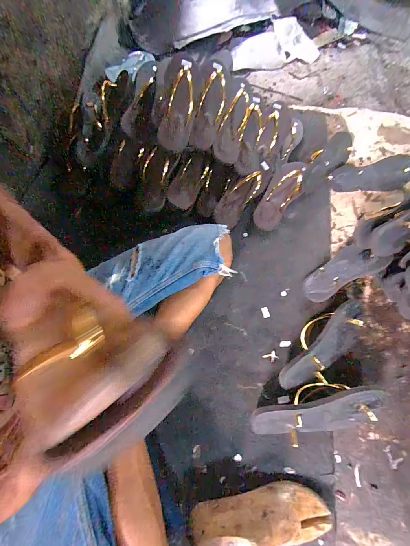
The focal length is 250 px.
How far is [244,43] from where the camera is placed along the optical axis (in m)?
1.03

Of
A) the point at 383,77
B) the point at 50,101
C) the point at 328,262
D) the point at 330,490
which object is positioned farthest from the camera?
the point at 383,77

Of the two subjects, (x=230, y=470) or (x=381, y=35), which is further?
(x=381, y=35)

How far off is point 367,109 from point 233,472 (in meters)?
1.18

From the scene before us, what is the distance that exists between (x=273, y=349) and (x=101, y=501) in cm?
39.4

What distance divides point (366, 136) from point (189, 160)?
0.65 m

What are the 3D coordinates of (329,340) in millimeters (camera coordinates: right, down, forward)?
(270, 146, 546)

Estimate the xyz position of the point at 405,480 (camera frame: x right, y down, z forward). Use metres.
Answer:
(0.383, 0.397, 0.479)

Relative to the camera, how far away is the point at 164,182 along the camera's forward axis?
2.350 feet

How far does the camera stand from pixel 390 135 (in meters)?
0.86

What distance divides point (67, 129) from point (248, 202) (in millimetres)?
461

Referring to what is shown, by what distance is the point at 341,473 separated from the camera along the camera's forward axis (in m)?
0.49

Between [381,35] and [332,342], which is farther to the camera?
[381,35]

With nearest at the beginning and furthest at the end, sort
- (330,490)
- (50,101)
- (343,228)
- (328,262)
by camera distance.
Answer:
(330,490), (50,101), (328,262), (343,228)

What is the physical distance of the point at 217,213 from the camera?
0.69 meters

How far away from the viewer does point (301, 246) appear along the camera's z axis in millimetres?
672

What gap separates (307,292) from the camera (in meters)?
0.61

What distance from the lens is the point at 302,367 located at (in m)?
0.51

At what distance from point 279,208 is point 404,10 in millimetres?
1371

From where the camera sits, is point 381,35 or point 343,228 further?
point 381,35

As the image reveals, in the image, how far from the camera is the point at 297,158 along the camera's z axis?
2.564 feet

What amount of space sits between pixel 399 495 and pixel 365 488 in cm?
6.1

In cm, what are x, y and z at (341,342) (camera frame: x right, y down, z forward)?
(30.5, 15.5, 56.0)
